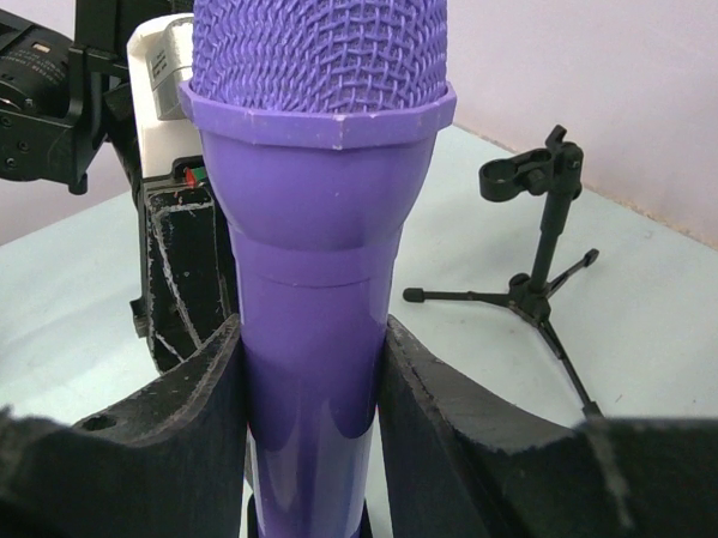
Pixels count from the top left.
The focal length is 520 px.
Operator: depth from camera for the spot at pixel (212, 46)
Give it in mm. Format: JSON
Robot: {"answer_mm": 74}
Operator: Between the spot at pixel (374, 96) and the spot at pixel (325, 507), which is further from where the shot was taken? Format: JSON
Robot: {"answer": "spot at pixel (325, 507)"}
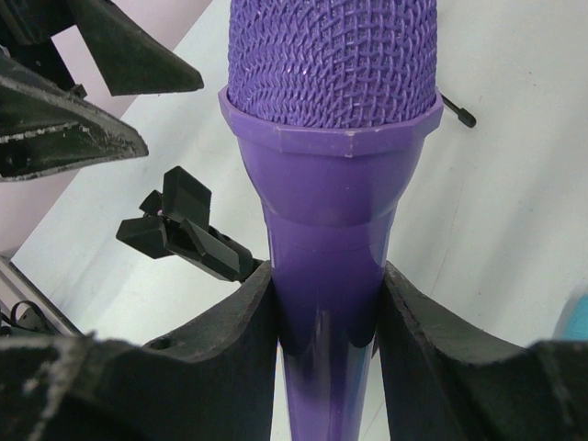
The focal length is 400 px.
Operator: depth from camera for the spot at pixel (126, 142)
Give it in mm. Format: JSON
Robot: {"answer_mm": 222}
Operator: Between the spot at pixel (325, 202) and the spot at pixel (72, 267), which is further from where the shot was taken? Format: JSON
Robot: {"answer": "spot at pixel (72, 267)"}
